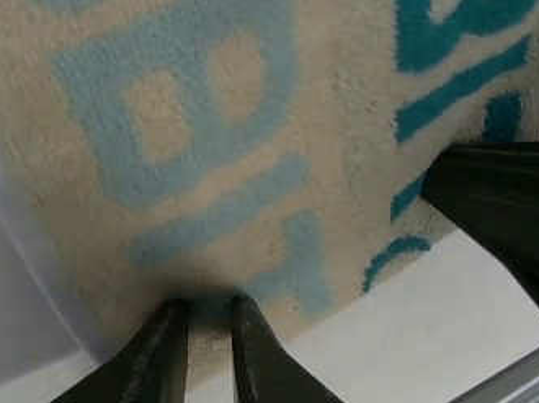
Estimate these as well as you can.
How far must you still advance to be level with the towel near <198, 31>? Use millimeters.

16

